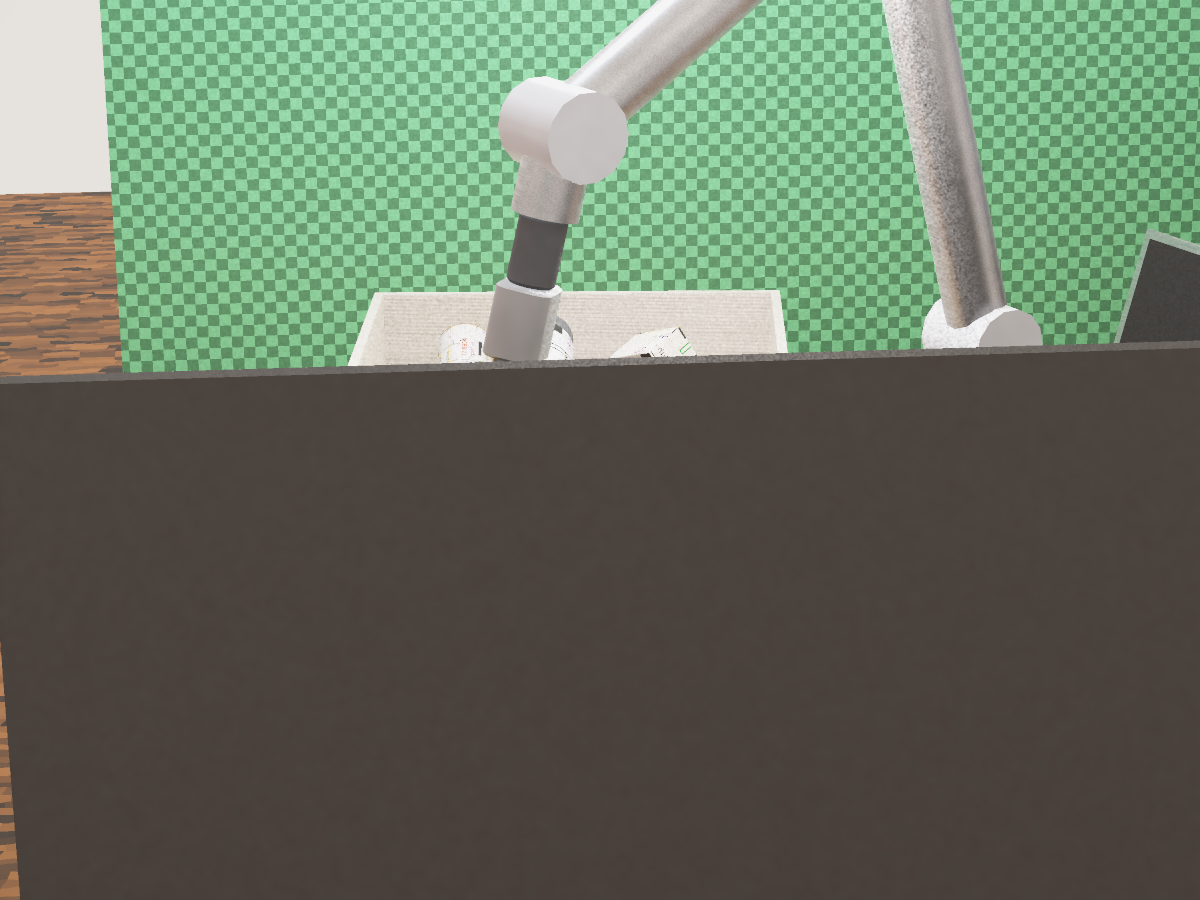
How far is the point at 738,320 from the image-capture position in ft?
9.769

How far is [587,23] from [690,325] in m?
0.411

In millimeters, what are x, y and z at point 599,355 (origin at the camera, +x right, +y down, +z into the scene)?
(-1, -94, 2992)

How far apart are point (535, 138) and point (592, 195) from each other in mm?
888

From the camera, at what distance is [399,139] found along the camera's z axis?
3227mm

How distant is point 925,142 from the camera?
2.603m

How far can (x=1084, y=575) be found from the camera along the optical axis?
2.311m

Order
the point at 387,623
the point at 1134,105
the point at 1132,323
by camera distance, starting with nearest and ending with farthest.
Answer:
the point at 387,623, the point at 1132,323, the point at 1134,105

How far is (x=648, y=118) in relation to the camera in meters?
3.238

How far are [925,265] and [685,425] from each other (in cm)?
111.1

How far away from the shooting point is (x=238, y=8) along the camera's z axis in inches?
124.94

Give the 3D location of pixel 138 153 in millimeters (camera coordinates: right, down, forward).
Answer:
(-491, -316, 3213)

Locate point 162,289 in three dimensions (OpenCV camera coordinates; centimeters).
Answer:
(-47.2, -17.3, 326.0)

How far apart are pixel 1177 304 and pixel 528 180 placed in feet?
2.880

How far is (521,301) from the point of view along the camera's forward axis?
2.409 metres

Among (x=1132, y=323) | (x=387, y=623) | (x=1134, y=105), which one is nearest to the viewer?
(x=387, y=623)

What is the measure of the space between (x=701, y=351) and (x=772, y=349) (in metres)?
0.093

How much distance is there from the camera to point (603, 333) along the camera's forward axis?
9.793 feet

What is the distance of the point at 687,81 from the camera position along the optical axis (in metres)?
3.229

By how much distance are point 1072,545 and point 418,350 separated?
2.935 feet

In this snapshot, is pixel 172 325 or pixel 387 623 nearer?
pixel 387 623

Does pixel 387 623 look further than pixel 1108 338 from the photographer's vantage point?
No

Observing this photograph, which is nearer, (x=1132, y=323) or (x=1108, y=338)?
(x=1132, y=323)
